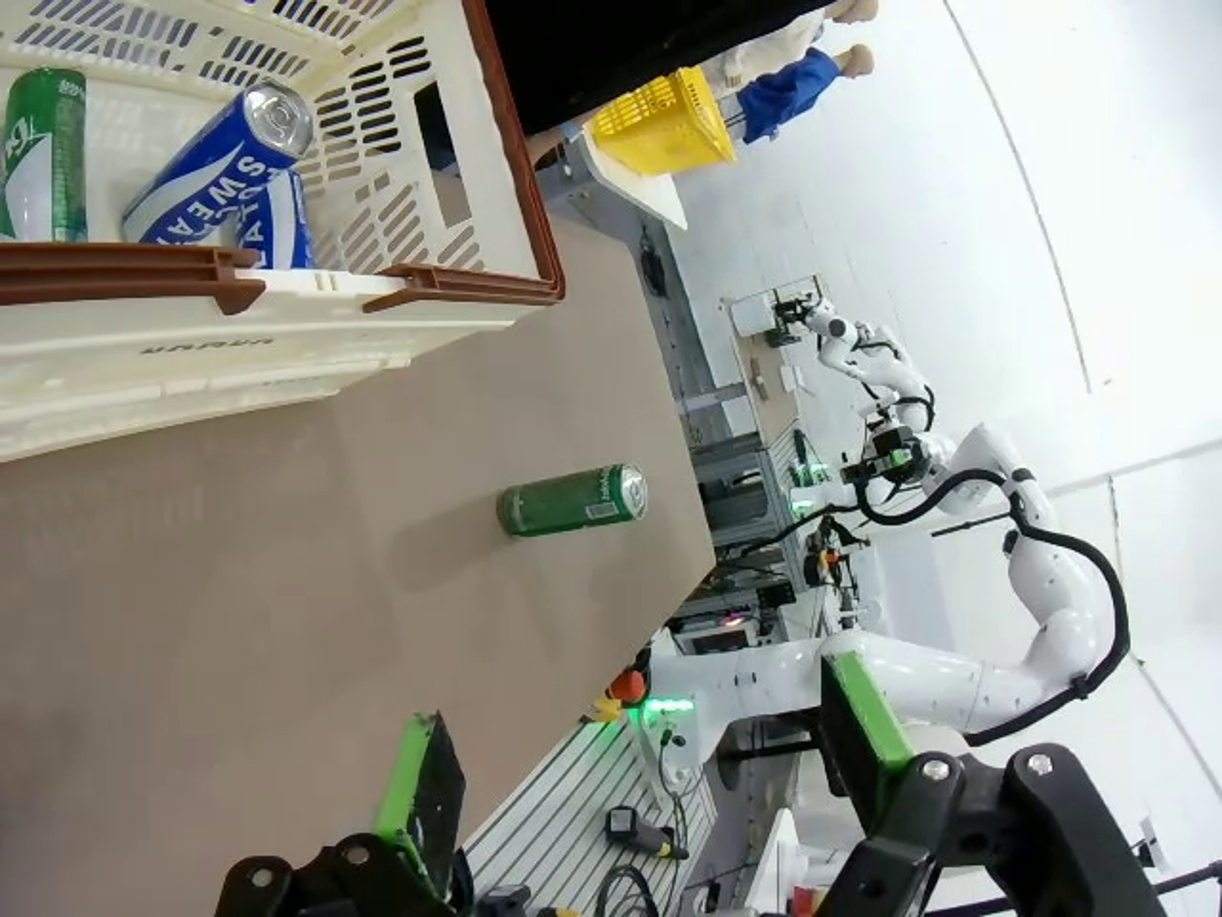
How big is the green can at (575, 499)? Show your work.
Physical span: about 14.7 cm
Opposite edges: (498, 513), (647, 488)
Span in pixels = sqrt((647 - 498)^2 + (513 - 488)^2) = 151 px
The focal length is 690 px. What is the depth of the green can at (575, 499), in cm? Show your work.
Depth = focal length * physical span / span in pixels = 690 * 14.7 / 151 = 67.2 cm
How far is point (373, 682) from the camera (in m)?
0.46
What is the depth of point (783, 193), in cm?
395.8
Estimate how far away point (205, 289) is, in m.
0.18
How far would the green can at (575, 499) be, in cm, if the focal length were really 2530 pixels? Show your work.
Depth = focal length * physical span / span in pixels = 2530 * 14.7 / 151 = 246.3 cm
